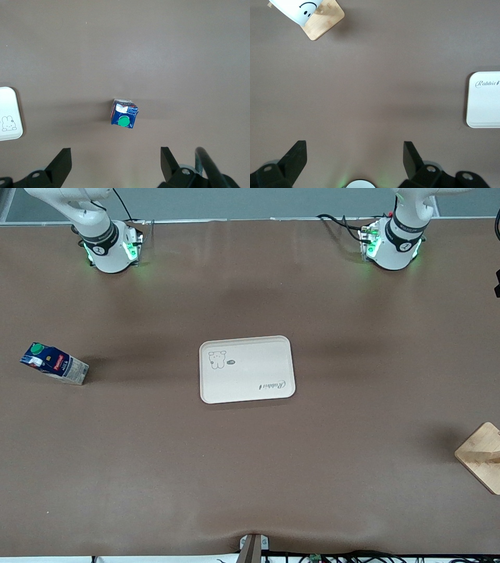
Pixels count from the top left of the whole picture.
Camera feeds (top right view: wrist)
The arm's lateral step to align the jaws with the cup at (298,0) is 127mm to the left.
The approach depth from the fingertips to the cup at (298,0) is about 188mm.
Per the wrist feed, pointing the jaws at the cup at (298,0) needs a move up.
